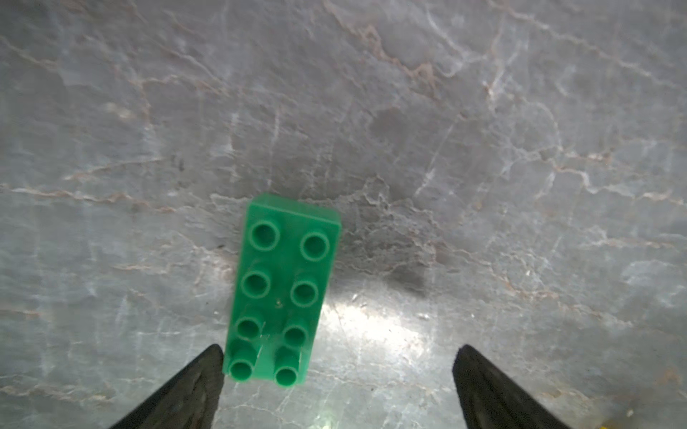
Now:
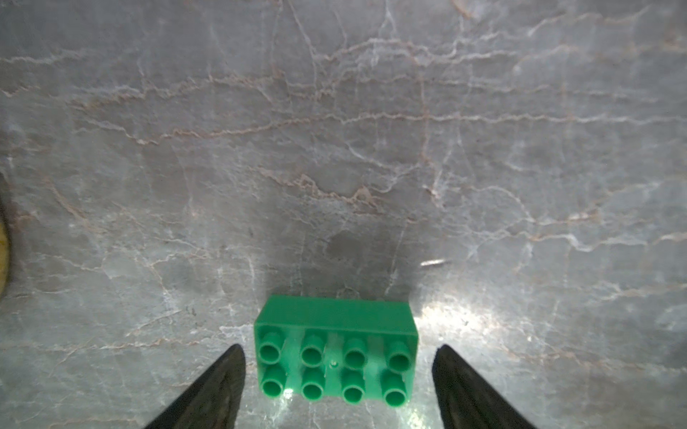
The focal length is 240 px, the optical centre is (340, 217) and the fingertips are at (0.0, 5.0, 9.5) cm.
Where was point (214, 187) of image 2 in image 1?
[262, 3]
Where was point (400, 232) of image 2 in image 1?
[448, 126]
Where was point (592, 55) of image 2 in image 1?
[643, 5]
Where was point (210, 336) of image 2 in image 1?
[194, 204]
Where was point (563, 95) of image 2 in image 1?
[614, 33]
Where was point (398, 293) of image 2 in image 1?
[427, 196]
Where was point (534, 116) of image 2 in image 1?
[589, 45]
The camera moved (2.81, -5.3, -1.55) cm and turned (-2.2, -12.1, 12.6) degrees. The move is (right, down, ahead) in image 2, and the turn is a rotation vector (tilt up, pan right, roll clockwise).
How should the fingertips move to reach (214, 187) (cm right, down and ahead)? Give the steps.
Same point in image 1: (262, 3)
Lens distortion: small
With the camera's turn undone = (262, 3) rotated by (2.2, 12.1, -12.6) degrees = (270, 17)
Shift in y = 17 − 187 = -170 px
Pixels from centre = 17 − 217 = -200 px
Depth = (focal length × move down − pixels from centre × move ahead) / shift = (240 × (-5.3) − (-200) × (-1.55)) / (-170) = (-1272 − 310) / (-170) = -1582 / (-170) = 9.3 cm
Right of the camera = (x − centre x) × depth / focal length = (214 − 340) × 9.3 / 240 = -4.9 cm
Down from the camera = (y − centre y) × depth / focal length = (187 − 217) × 9.3 / 240 = -1.2 cm
From the fingertips = (right, down, depth) − fingertips = (-4.9, -1.2, 9.3) − (0.0, 5.0, 9.5) = (-4.9, -6.2, -0.2) cm
Would the fingertips close on that exact spot? no
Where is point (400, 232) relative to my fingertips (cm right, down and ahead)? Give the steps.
Same point in image 1: (448, 126)
Lens distortion: small
With the camera's turn undone = (448, 126) rotated by (2.2, 12.1, -12.6) degrees = (490, 73)
Shift in y = 73 − 232 = -159 px
Pixels from centre = 73 − 217 = -144 px
Depth = (focal length × move down − pixels from centre × move ahead) / shift = (240 × (-5.3) − (-144) × (-1.55)) / (-159) = (-1272 − 223.2) / (-159) = -1495.2 / (-159) = 9.4 cm
Right of the camera = (x − centre x) × depth / focal length = (400 − 340) × 9.4 / 240 = 2.4 cm
Down from the camera = (y − centre y) × depth / focal length = (232 − 217) × 9.4 / 240 = 0.6 cm
From the fingertips = (right, down, depth) − fingertips = (2.4, 0.6, 9.4) − (0.0, 5.0, 9.5) = (2.4, -4.4, -0.1) cm
Would the fingertips close on that exact spot? no
